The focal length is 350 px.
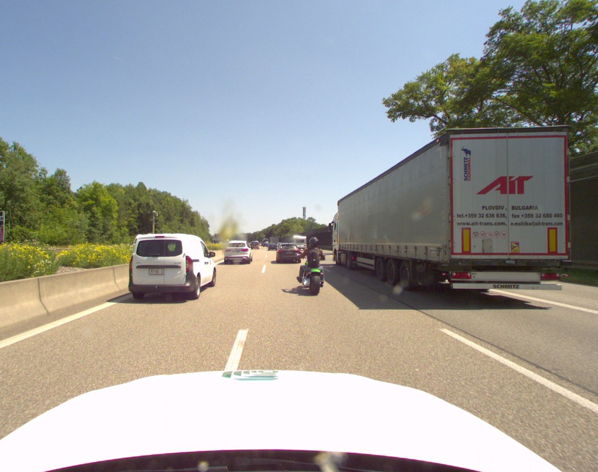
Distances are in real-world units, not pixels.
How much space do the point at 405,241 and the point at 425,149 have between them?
277cm

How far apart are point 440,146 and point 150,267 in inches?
292

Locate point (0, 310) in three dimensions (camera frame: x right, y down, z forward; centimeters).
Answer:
(-537, 133, 546)

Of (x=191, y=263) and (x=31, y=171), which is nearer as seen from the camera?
(x=191, y=263)

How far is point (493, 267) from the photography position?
32.0ft

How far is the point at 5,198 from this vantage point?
42353mm

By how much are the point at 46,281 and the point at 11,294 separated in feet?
3.59

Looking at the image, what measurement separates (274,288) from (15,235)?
49.6m

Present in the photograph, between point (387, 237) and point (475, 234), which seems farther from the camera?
point (387, 237)

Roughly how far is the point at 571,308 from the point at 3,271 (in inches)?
490

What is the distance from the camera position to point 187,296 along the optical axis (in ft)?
26.6

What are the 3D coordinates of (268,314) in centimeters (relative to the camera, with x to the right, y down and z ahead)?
(-70, 165, 730)

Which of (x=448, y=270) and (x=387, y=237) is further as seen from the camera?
(x=387, y=237)

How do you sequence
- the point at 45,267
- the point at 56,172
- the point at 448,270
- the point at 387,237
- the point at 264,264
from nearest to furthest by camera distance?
the point at 45,267
the point at 448,270
the point at 387,237
the point at 264,264
the point at 56,172

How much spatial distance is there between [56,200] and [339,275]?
67438mm

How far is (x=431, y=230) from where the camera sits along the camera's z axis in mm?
9402

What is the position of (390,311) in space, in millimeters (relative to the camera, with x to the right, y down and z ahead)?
(1914, 1612, 7898)

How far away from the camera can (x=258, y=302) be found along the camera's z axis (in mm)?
8695

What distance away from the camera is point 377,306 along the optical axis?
8397mm

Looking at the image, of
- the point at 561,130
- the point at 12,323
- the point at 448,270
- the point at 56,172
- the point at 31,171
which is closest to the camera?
the point at 12,323

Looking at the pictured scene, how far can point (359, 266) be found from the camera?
61.7ft

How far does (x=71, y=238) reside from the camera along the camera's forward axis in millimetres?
46772

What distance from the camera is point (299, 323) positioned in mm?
6520
